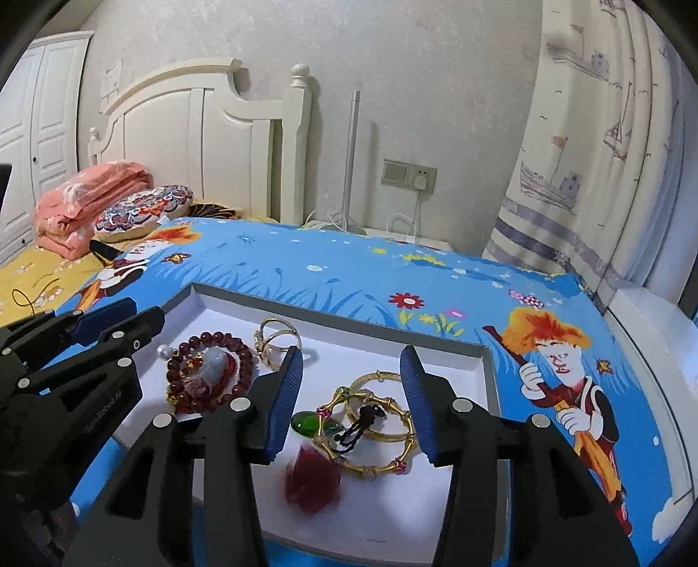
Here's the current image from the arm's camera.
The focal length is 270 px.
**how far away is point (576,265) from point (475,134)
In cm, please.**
Roughly 52.9 centimetres.

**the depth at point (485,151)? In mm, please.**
714 millimetres.

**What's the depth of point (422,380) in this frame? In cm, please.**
9.2 centimetres.

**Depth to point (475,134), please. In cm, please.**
Approximately 69.3 centimetres.

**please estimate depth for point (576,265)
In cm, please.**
Somewhere near 41.7 centimetres.

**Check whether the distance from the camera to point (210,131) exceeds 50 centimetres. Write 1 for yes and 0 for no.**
1

